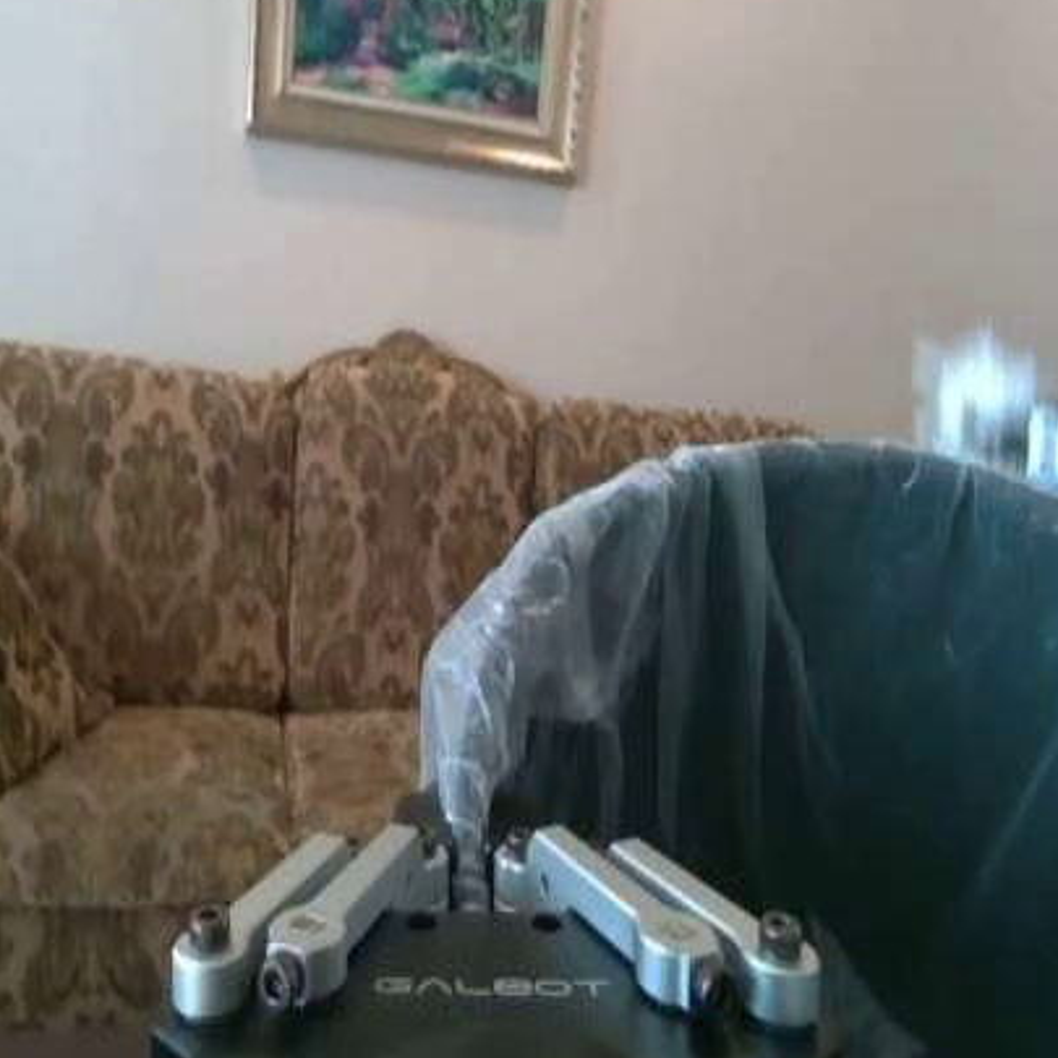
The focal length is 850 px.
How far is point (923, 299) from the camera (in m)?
2.377
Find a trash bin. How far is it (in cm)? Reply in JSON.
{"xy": [876, 683], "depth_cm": 30.4}
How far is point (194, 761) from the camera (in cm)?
141.6
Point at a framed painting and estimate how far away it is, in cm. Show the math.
Location: (424, 22)
Endpoints: (257, 24), (586, 40)
Size in pixels = √((586 - 257)² + (40 - 24)²) = 329 px
Real size ≈ 79.9 cm
Distance = focal length × real size / size in pixels = 850 × 79.9 / 329 = 206.4 cm
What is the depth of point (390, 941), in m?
0.196
